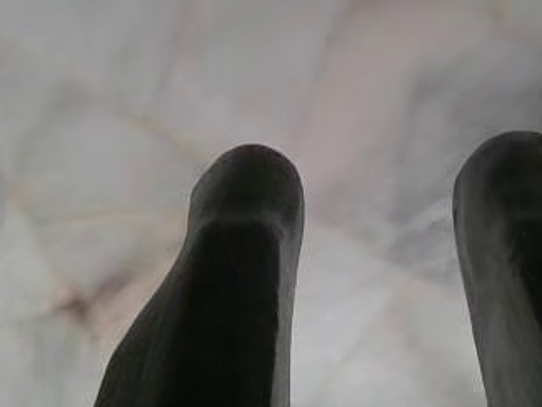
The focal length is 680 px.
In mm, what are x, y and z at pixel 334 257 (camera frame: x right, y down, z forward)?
(61, 51, 651)

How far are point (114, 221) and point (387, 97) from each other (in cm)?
29.9

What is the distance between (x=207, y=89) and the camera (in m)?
0.647

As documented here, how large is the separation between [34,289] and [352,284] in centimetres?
33.5

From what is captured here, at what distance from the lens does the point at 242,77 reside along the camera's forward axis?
25.07 inches

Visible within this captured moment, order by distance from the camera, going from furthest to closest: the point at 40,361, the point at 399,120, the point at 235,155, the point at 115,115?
1. the point at 40,361
2. the point at 115,115
3. the point at 399,120
4. the point at 235,155

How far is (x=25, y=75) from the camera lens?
691 millimetres

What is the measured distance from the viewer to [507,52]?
22.57 inches

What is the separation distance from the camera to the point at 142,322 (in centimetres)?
7.2

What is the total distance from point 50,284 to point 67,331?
0.171 feet

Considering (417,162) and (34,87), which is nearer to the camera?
(417,162)

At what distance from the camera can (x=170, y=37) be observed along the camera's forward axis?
2.118 feet

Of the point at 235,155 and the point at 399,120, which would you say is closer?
the point at 235,155

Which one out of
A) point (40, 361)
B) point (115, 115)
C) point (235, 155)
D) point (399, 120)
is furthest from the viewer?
point (40, 361)

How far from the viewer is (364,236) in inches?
25.18

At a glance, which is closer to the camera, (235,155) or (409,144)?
(235,155)

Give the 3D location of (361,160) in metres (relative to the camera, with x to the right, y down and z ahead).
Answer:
(0.084, -0.040, 0.626)

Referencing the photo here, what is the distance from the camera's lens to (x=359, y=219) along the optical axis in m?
0.638

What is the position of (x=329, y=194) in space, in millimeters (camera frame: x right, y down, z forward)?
(55, -9, 640)

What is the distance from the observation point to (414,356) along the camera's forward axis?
25.63 inches

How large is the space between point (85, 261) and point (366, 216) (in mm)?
291

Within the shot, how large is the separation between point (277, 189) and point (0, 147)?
684 millimetres

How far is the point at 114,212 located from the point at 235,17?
0.229 metres
